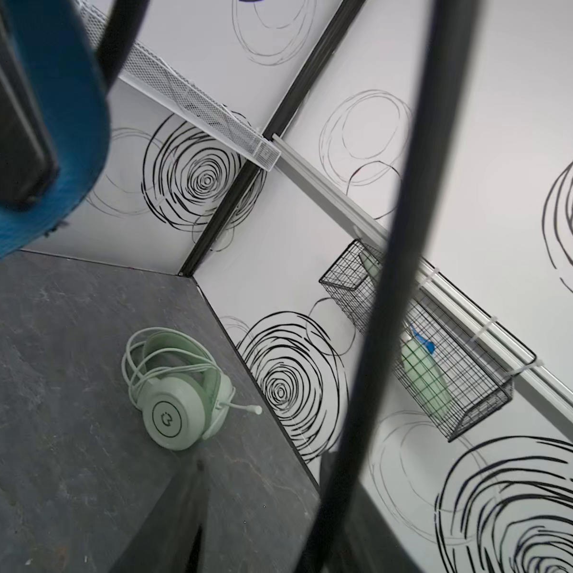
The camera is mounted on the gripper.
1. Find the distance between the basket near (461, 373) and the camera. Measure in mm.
517 mm
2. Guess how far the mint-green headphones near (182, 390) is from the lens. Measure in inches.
18.2 in
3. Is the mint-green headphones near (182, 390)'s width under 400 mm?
Yes
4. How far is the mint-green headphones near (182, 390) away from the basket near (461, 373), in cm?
44.2 cm
